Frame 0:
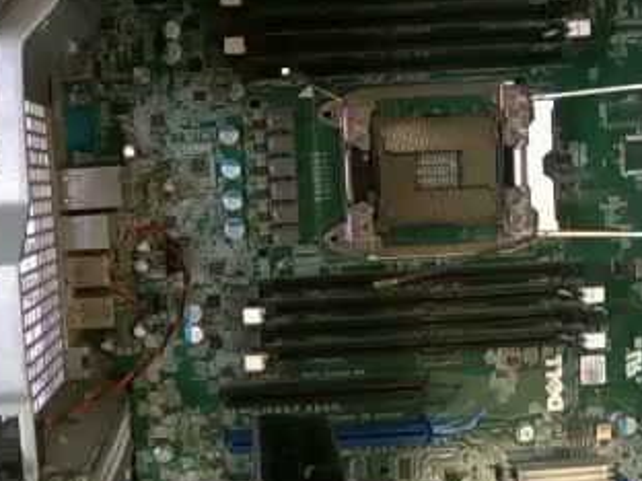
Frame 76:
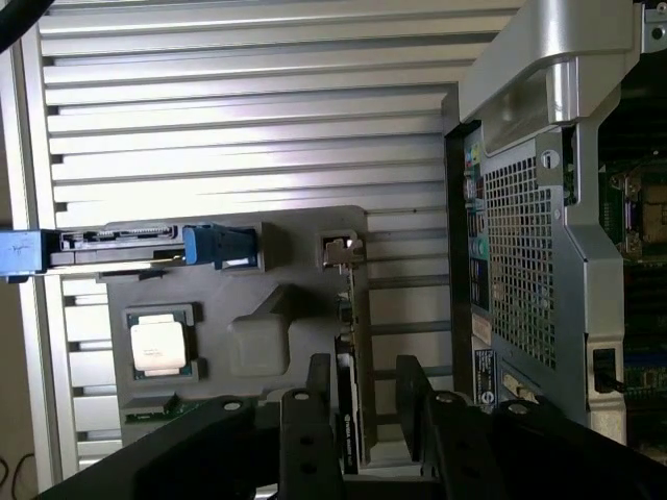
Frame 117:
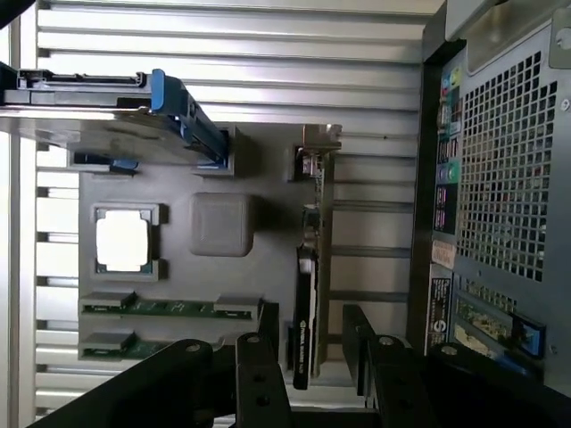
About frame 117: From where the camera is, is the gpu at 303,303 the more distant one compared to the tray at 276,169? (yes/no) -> no
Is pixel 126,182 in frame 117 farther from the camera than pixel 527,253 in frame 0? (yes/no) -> no
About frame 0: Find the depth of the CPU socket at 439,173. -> 14.4 in
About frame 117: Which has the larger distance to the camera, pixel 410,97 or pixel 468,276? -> pixel 410,97
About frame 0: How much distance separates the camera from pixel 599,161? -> 14.7 in
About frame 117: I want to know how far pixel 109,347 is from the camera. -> 11.1 in
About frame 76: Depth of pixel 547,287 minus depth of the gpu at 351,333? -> -2.4 in
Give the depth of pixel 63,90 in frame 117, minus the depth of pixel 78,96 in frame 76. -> -7.7 in
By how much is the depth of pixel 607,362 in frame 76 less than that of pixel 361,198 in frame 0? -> 7.1 in
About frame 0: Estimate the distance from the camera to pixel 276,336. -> 14.2 in
